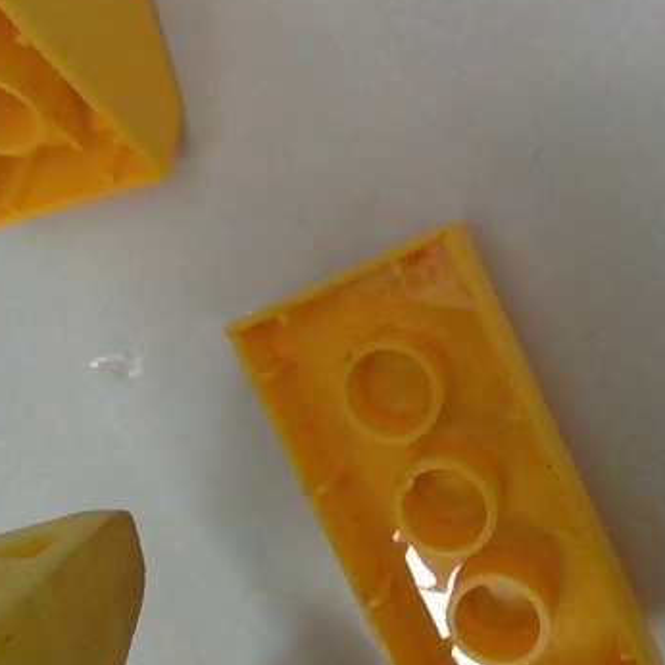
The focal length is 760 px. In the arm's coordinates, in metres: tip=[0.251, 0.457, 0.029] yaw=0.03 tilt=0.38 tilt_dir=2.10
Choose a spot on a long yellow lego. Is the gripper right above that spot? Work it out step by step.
Long yellow lego: at (446, 502)
Where the gripper would land: (444, 548)
Offset right in the image ≈ 0.000 m
Offset up in the image ≈ 0.005 m
Image right, in the arm's axes = (cos(yaw), sin(yaw)) = (cos(0.03), sin(0.03)) = (1.000, 0.030)
Image up, in the arm's axes = (-sin(yaw), cos(yaw)) = (-0.030, 1.000)
Move = offset right × image right + offset up × image up = 0.000 × (1.000, 0.030) + 0.005 × (-0.030, 1.000) = (0.000, 0.005) m
Goal = tip + move = (0.251, 0.457) + (0.000, 0.005) = (0.251, 0.462) m
Distance to move = √(0.000² + 0.005²) = 0.005 m
Lined up (within 0.02 m)? 0.005 < 0.02, so yes
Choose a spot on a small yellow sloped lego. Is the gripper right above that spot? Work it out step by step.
Small yellow sloped lego: at (4, 41)
Where the gripper would land: (444, 548)
Offset right in the image ≈ -0.049 m
Offset up in the image ≈ 0.062 m
Image right, in the arm's axes = (cos(yaw), sin(yaw)) = (cos(0.03), sin(0.03)) = (1.000, 0.030)
Image up, in the arm's axes = (-sin(yaw), cos(yaw)) = (-0.030, 1.000)
Move = offset right × image right + offset up × image up = -0.049 × (1.000, 0.030) + 0.062 × (-0.030, 1.000) = (-0.051, 0.061) m
Goal = tip + move = (0.251, 0.457) + (-0.051, 0.061) = (0.200, 0.518) m
Distance to move = √((-0.051)² + 0.061²) = 0.080 m
Lined up (within 0.02 m)? 0.080 ≥ 0.02, so no
